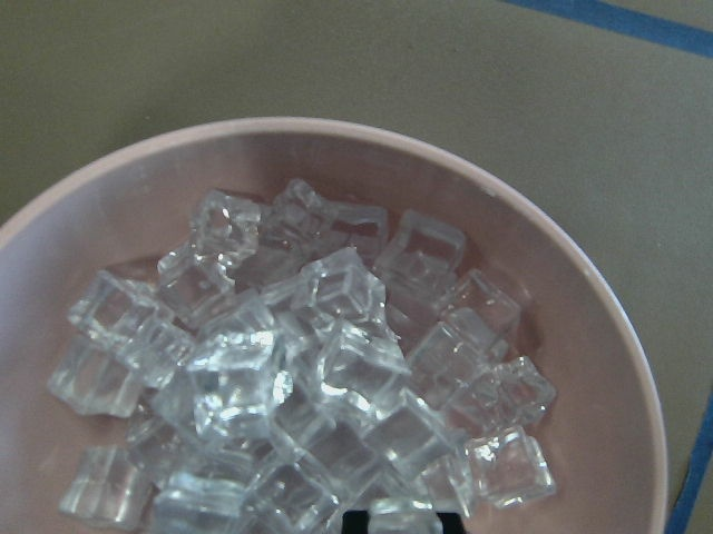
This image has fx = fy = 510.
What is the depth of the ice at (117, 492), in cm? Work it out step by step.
Actual span ≈ 2.7 cm
Edge pixels: (77, 474), (145, 505)
Apparent span = √((145 − 77)² + (505 − 474)²) = 75 px
Depth = focal length × actual span / apparent span = 510 × 2.7 / 75 = 18.4 cm
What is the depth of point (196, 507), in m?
0.144
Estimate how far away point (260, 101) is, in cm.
21.5
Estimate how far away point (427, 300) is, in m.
0.173
